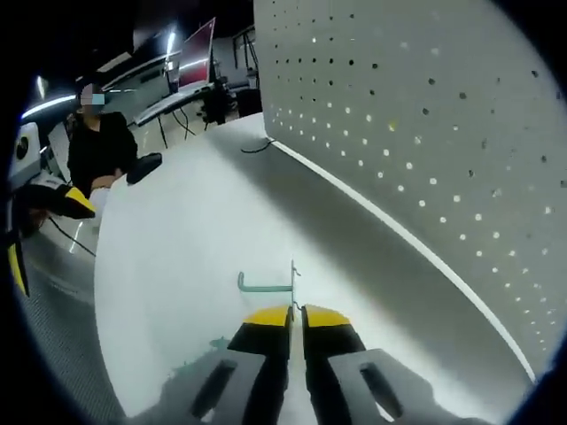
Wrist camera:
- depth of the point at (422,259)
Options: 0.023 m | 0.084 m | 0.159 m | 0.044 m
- 0.159 m
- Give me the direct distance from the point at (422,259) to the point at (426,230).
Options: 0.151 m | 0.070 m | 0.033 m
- 0.033 m
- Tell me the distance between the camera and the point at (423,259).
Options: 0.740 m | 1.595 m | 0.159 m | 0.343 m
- 0.159 m
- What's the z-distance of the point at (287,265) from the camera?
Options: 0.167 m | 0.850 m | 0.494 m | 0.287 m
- 0.167 m
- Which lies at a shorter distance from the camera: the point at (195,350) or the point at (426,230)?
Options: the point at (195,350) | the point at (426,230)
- the point at (195,350)
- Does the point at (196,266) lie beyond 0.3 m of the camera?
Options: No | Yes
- No
